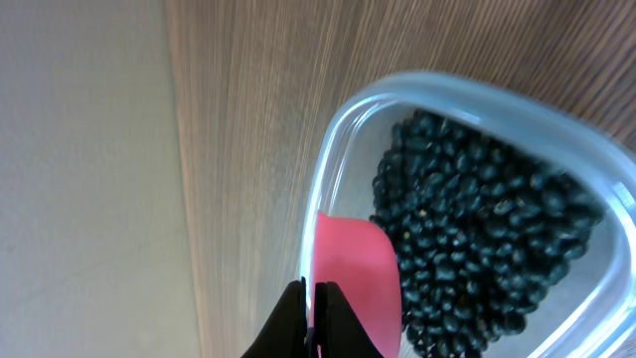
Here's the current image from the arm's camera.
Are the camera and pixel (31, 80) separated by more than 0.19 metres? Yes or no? Yes.
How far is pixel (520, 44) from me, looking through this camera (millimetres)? Approximately 142 millimetres.
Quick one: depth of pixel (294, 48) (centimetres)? Approximately 23.4 centimetres.
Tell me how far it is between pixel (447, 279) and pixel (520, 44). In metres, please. Approximately 0.113 metres.
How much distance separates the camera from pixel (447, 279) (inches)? Approximately 6.2 inches.
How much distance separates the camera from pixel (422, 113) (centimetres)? Approximately 14.7 centimetres.
